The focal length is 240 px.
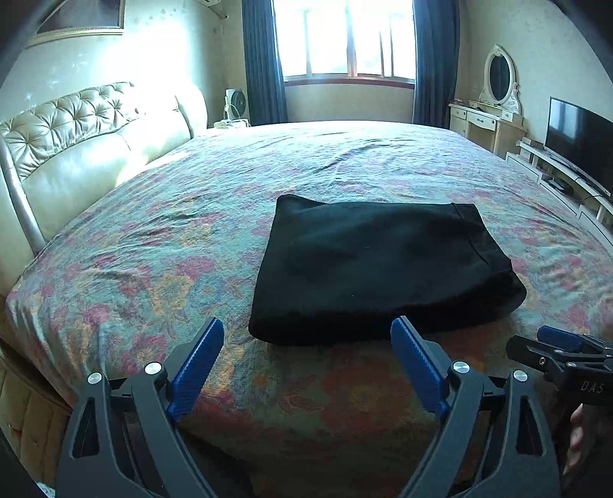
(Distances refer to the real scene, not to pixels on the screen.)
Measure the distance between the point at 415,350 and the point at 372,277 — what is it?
0.400 ft

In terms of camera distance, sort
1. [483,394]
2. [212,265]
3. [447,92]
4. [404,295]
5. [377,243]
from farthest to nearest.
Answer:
[447,92] > [212,265] > [377,243] > [404,295] > [483,394]

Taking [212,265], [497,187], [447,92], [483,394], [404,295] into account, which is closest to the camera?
[483,394]

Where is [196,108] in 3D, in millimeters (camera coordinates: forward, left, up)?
(1420, 873, 1150)

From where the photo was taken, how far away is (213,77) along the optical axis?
2127 mm

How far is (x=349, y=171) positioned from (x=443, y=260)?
0.414 metres

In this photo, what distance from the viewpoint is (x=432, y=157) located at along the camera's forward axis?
680mm

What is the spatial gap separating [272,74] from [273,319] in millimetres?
3302

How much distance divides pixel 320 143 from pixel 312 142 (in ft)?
0.159

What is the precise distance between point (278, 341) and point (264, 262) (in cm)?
8.7

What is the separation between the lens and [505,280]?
0.179 metres

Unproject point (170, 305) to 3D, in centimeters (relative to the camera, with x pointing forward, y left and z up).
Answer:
(25.0, 17.0, -6.2)

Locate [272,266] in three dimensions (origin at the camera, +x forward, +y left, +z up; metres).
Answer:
(0.232, 0.035, -0.011)

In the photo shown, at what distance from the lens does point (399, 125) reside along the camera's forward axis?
1.278 metres

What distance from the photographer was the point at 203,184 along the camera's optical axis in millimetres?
580

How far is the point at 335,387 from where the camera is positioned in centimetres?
17.1

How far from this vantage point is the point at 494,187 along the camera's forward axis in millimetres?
489

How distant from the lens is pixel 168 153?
3.362 feet

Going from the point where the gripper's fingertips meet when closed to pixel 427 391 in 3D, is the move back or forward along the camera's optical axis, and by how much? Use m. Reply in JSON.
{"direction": "back", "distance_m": 0.062}

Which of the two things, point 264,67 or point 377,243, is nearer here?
point 377,243

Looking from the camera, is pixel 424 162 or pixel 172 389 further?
pixel 424 162

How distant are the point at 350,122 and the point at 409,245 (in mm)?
1392

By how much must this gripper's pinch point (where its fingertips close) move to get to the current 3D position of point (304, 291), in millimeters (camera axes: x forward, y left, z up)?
(70, 3, 4)

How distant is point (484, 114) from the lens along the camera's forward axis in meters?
1.592

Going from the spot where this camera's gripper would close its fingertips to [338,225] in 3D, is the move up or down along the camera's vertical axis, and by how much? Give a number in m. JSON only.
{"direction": "up", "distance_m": 0.069}

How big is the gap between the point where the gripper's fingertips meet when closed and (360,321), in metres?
0.069

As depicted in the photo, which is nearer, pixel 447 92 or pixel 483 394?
pixel 483 394
